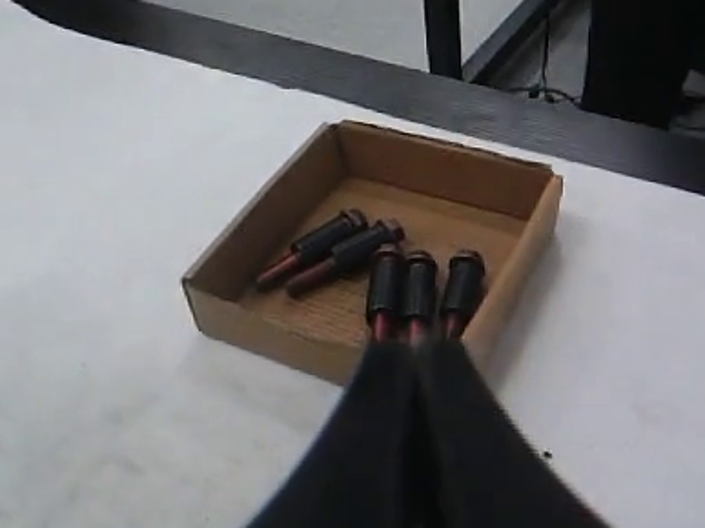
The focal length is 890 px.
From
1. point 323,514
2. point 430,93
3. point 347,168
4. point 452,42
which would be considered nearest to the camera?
point 323,514

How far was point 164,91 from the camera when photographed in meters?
0.679

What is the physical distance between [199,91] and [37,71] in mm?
146

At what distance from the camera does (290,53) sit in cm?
70.3

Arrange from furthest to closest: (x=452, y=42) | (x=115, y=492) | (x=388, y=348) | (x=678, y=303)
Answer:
(x=452, y=42)
(x=678, y=303)
(x=115, y=492)
(x=388, y=348)

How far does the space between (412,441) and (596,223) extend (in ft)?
1.451

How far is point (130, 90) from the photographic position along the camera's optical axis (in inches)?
27.05

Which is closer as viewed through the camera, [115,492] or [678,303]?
[115,492]

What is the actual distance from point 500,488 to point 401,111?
56.0cm

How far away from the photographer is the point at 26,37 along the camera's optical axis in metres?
0.765

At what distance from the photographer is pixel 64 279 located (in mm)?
541

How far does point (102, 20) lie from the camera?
77.5 centimetres

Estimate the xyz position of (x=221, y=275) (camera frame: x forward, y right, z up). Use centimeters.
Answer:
(48.7, -7.0, -0.6)

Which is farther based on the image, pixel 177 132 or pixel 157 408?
pixel 177 132

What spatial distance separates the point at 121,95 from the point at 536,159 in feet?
1.053

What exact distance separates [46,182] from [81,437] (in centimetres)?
22.1

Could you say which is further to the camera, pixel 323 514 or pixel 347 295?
pixel 347 295

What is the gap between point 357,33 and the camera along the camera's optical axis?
2069 mm

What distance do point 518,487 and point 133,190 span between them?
0.541 m

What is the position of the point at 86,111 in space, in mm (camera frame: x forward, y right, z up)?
(670, -197, 114)

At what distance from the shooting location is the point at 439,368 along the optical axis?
0.108 m

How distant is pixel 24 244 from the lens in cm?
56.9

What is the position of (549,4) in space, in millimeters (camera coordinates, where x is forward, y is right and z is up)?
(2001, 456, 601)
